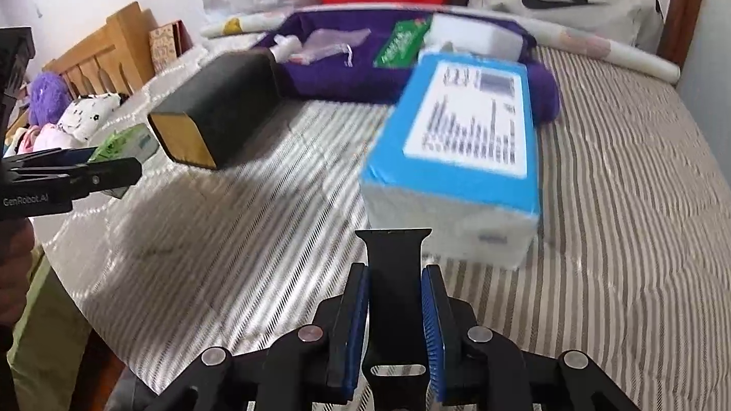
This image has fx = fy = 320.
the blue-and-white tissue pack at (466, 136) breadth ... 9 centimeters
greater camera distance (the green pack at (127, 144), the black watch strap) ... the green pack
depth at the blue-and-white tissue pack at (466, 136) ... 17 centimeters
